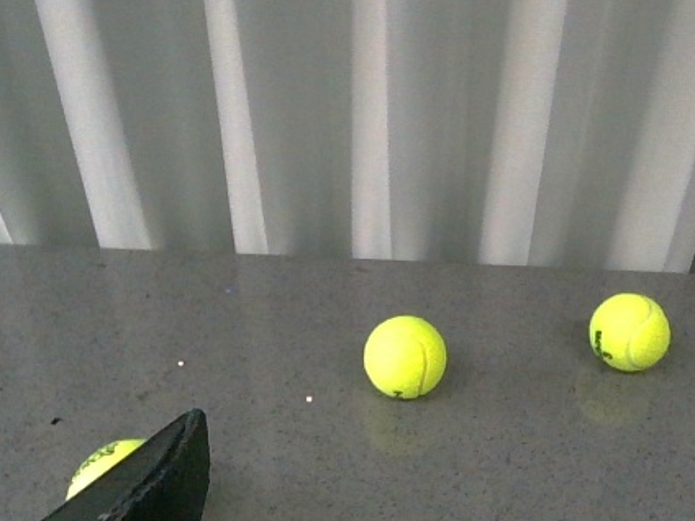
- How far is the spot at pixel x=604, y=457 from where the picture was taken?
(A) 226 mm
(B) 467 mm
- (B)
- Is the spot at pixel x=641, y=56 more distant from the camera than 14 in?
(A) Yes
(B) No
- (A)
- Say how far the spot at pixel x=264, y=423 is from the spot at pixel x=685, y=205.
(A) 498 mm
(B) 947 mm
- (A)
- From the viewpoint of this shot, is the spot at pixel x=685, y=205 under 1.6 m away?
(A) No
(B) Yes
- (B)
